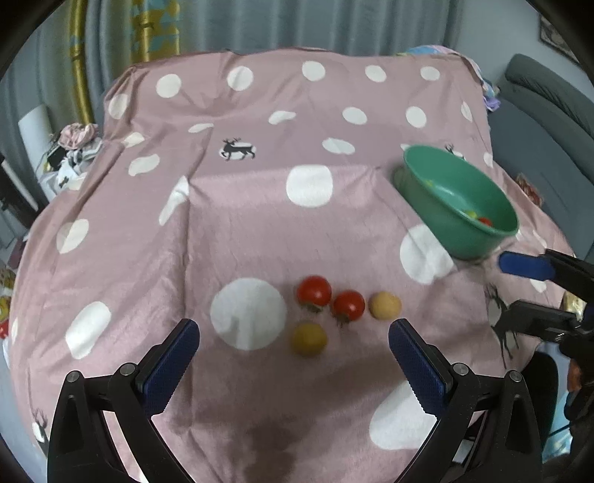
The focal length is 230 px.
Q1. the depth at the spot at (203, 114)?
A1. 0.472 m

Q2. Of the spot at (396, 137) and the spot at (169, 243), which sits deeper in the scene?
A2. the spot at (396, 137)

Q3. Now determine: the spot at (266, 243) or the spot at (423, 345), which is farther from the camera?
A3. the spot at (266, 243)

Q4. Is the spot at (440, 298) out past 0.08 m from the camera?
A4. yes

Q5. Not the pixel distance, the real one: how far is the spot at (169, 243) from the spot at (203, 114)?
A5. 0.455 m

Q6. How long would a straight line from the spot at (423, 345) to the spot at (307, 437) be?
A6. 0.101 m

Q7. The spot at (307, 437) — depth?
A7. 0.115 m

